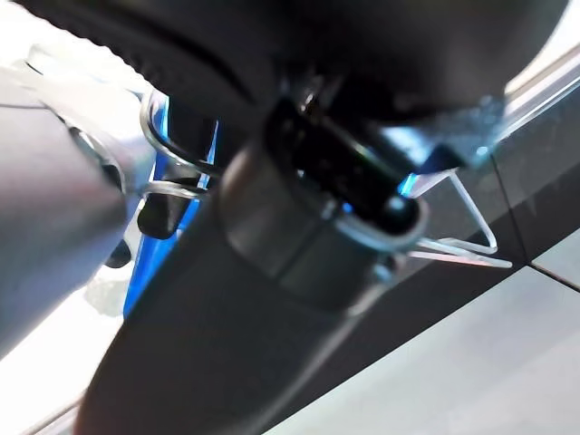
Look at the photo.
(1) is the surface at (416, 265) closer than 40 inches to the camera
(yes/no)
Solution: yes
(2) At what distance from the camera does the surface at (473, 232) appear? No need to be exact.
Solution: about 22 inches
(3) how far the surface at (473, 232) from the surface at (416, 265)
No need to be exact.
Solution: about 5 inches
